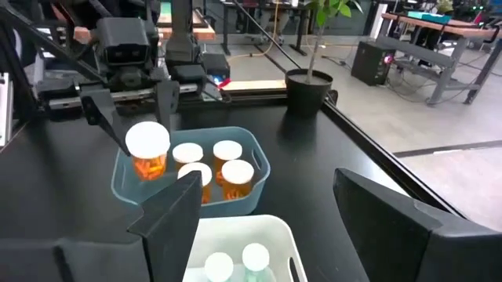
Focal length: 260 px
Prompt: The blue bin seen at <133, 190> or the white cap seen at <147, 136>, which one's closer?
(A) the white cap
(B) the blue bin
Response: A

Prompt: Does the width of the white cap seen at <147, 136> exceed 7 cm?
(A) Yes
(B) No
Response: B

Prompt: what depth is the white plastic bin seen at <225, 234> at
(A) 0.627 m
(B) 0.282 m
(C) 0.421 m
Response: B

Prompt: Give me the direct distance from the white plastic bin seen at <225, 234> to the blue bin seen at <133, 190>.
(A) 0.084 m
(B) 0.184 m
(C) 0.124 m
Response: B

